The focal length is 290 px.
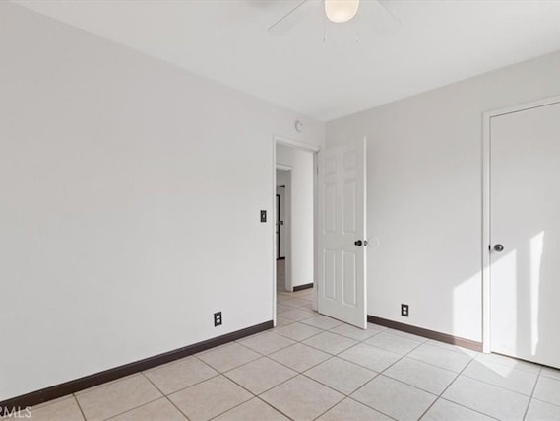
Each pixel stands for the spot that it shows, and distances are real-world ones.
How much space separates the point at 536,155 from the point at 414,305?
1.73 metres

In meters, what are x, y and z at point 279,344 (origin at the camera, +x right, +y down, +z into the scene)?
(0.00, 1.28, 2.83)

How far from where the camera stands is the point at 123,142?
2288 mm

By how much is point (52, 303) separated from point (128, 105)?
1476 mm

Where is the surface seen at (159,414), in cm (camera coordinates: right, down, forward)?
(-72, 123, 181)

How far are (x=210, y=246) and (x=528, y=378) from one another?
2732 mm

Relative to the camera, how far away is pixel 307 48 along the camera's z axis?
2.25 meters

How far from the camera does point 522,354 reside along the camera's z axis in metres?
2.35

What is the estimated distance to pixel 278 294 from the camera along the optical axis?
190 inches

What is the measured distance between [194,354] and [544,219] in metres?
3.11

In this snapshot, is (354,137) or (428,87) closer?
(428,87)

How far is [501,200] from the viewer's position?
96.6 inches

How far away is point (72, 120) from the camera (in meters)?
2.07

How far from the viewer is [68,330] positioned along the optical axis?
203 cm

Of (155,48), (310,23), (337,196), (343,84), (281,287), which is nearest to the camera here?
(310,23)

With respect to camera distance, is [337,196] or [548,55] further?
[337,196]

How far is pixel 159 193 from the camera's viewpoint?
2.47 m

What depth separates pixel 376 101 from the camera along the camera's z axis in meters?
3.22

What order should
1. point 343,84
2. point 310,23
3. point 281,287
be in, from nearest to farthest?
point 310,23 < point 343,84 < point 281,287

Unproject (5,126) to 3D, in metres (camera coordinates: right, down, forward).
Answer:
(-1.64, -0.50, 1.84)

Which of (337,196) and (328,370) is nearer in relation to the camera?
(328,370)

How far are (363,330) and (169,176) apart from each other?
98.6 inches

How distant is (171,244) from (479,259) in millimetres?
2710
